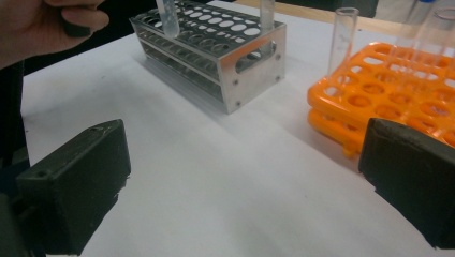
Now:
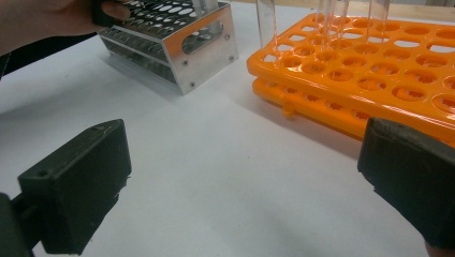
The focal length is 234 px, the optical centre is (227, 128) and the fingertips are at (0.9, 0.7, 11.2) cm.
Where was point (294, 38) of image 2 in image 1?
[356, 69]
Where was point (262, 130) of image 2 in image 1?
[318, 166]
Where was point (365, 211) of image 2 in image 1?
out of view
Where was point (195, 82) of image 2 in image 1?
[241, 102]
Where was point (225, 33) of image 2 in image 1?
[277, 53]
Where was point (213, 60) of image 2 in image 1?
[260, 79]
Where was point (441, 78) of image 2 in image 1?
out of view
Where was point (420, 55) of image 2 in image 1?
out of view
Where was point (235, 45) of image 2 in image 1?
[283, 65]
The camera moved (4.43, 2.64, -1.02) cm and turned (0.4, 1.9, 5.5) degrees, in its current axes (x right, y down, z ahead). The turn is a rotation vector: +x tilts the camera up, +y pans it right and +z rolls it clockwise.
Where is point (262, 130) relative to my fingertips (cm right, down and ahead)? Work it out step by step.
Same point in image 1: (318, 166)
Lens distortion: small
Corrected for the turn = (318, 166) rotated by (-0.4, -1.9, -5.5) degrees = (313, 159)
Shift in x = 313 - 262 = 51 px
Pixels from centre = 313 - 227 = 86 px
Depth = (focal length * move right - pixels from centre * move ahead) / shift = (234 * 4.43 - 86 * (-1.02)) / 51 = (1036.62 - (-87.72)) / 51 = 1124.34 / 51 = 22.0 cm
Right of the camera = (x - centre x) * depth / focal length = (262 - 227) * 22.0 / 234 = 3.3 cm
Down from the camera = (y - centre y) * depth / focal length = (130 - 128) * 22.0 / 234 = 0.2 cm
Offset = (right, down, depth) - fingertips = (3.3, 0.2, 22.0) - (0.9, 0.7, 11.2) = (2.4, -0.5, 10.8) cm
Is that point where the fingertips would close? no
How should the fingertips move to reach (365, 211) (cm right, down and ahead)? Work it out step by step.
Same point in image 1: out of view, so can't triangulate
Estimated depth: about 15.1 cm
Right of the camera = (x - centre x) * depth / focal length = (365 - 227) * 15.1 / 234 = 8.9 cm
Down from the camera = (y - centre y) * depth / focal length = (211 - 128) * 15.1 / 234 = 5.4 cm
Offset = (right, down, depth) - fingertips = (8.9, 5.4, 15.1) - (0.9, 0.7, 11.2) = (8.0, 4.7, 3.9) cm
Is that point where the fingertips would close? no
